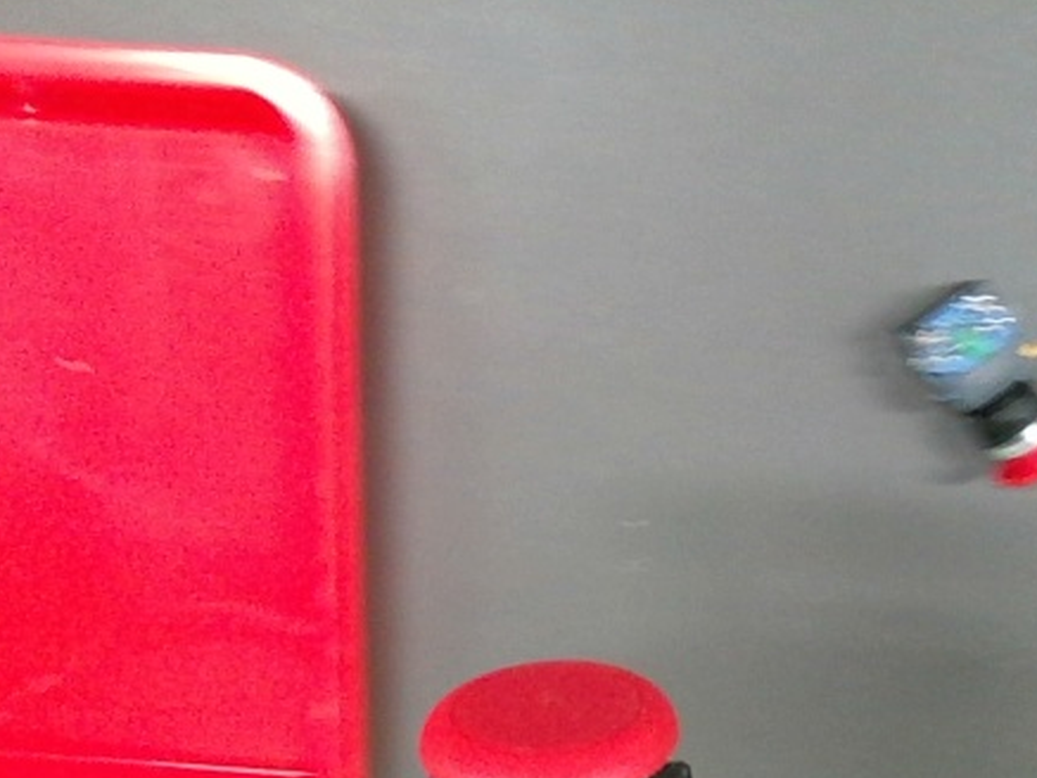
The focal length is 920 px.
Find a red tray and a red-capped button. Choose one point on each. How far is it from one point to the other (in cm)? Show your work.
Red tray: pixel (110, 425), depth ≈ 38.8 cm
Red-capped button: pixel (544, 741), depth ≈ 13.9 cm
Difference in the image plane ≈ 21.7 cm
Depth difference = 38.8 - 13.9 = 24.9 cm
Straight-line distance = √(difference in the image plane² + depth difference²) = √(21.7² + 24.9²) = 33.0 cm
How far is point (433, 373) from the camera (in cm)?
37.9
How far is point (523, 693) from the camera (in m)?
0.15
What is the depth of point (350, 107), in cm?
35.1
